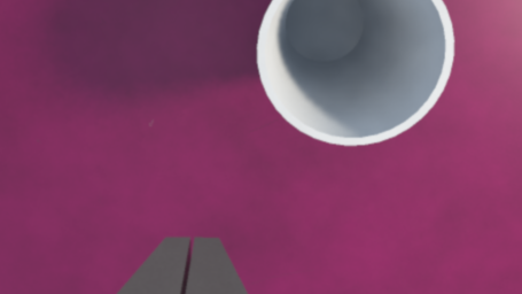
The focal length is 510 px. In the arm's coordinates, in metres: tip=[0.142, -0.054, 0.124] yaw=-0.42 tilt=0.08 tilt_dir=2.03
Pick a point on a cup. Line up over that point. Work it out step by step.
Cup: pixel (356, 48)
Where the gripper would land: (236, 95)
Gap right in the picture ≈ 0.069 m
Gap up in the picture ≈ 0.033 m
Picture right, in the arm's axes = (cos(yaw), sin(yaw)) = (cos(-0.42), sin(-0.42)) = (0.913, -0.408)
Picture up, in the arm's axes = (-sin(yaw), cos(yaw)) = (0.408, 0.913)
Move = gap right × picture right + gap up × picture up = 0.069 × (0.913, -0.408) + 0.033 × (0.408, 0.913) = (0.076, 0.002) m
Goal = tip + move = (0.142, -0.054) + (0.076, 0.002) = (0.218, -0.052) m
Length of the move = √(0.076² + 0.002²) = 0.076 m
Lined up before the move (within 0.02 m)? 0.076 ≥ 0.02, so no
